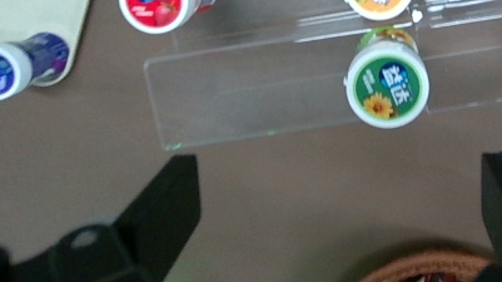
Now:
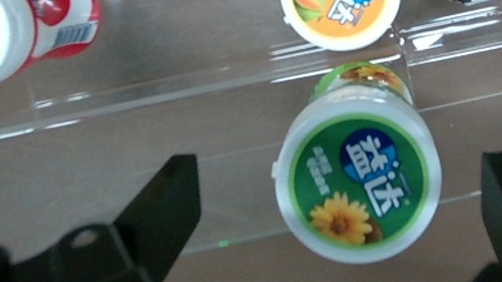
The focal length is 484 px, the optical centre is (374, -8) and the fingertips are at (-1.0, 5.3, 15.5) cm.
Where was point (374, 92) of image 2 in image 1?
[396, 44]
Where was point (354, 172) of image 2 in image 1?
[386, 83]
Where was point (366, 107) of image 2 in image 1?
[392, 51]
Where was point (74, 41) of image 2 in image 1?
[206, 4]
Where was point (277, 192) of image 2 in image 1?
[347, 92]
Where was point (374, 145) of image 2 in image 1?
[396, 70]
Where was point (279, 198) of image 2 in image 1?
[348, 95]
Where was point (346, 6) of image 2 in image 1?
out of view
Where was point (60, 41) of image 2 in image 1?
[201, 4]
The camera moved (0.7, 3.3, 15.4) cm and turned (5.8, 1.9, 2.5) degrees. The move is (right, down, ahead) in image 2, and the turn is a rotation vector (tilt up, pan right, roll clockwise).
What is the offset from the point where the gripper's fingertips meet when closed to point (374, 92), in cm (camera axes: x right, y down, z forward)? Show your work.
Match in image 1: (396, 44)
Lens distortion: small, but the point shifts too little to triangulate reliably
Depth ~ 16.9 cm
Right of the camera = (x - centre x) * depth / focal length = (374 - 374) * 16.9 / 484 = 0.0 cm
Down from the camera = (y - centre y) * depth / focal length = (92 - (-8)) * 16.9 / 484 = 3.5 cm
From the fingertips = (right, down, depth) - fingertips = (0.0, 3.5, 16.9) - (-1.0, 5.3, 15.5) = (1.0, -1.8, 1.4) cm
Would closing now pinch that exact spot? no
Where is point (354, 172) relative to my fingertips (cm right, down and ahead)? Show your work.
Match in image 1: (386, 83)
Lens distortion: small
With the camera's turn undone = (386, 83) rotated by (-5.8, -1.9, -2.5) degrees = (375, 135)
Shift in y = 135 - 172 = -37 px
Pixels from centre = 135 - (-8) = 143 px
Depth = (focal length * move down - pixels from centre * move ahead) / shift = (484 * 3.3 - 143 * 15.4) / (-37) = (1597.2 - 2202.2) / (-37) = -605 / (-37) = 16.4 cm
Right of the camera = (x - centre x) * depth / focal length = (354 - 374) * 16.4 / 484 = -0.7 cm
Down from the camera = (y - centre y) * depth / focal length = (172 - (-8)) * 16.4 / 484 = 6.1 cm
From the fingertips = (right, down, depth) - fingertips = (-0.7, 6.1, 16.4) - (-1.0, 5.3, 15.5) = (0.3, 0.8, 0.9) cm
Would closing now pinch that exact spot? maybe
